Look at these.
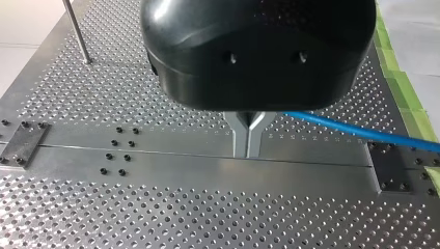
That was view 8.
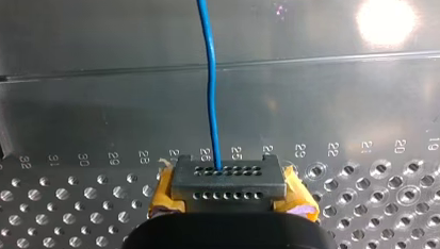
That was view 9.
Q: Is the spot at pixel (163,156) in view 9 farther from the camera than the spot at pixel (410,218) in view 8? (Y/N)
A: N
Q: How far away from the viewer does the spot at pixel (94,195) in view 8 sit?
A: 19.3 inches
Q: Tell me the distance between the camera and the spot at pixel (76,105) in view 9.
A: 7.8 inches
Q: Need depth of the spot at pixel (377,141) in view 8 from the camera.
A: 22.3 inches
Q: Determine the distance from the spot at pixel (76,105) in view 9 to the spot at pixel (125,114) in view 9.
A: 1.2 inches
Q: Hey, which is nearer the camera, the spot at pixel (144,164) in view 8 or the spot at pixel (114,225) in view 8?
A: the spot at pixel (114,225) in view 8
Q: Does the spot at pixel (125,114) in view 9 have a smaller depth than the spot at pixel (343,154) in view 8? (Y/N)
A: Y
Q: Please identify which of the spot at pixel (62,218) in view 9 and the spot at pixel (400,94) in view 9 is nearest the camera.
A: the spot at pixel (400,94) in view 9
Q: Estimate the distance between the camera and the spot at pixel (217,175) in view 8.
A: 20.5 inches
